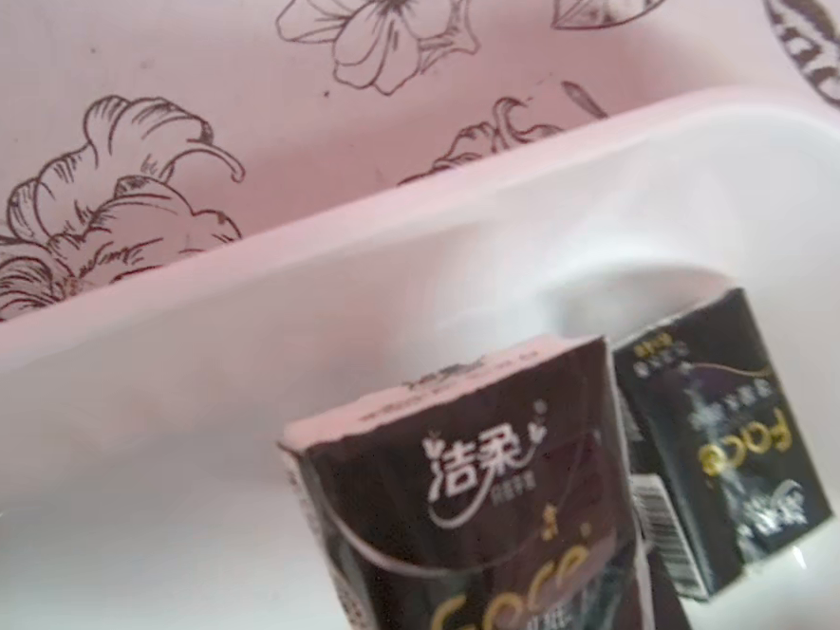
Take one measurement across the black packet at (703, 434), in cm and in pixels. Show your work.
True size ≈ 6.1 cm
Opposite edges: (658, 322), (756, 562)
Size in the image = √((756 - 658)² + (562 - 322)²) = 259 px
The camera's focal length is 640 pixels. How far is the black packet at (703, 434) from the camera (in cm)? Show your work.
Distance from the camera = focal length · true size / size in the image = 640 · 6.1 / 259 = 15.1 cm
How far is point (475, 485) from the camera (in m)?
0.084
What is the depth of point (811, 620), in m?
0.185
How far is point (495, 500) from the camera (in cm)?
8.6
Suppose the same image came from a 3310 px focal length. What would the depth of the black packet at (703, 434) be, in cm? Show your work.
Distance from the camera = focal length · true size / size in the image = 3310 · 6.1 / 259 = 78.0 cm
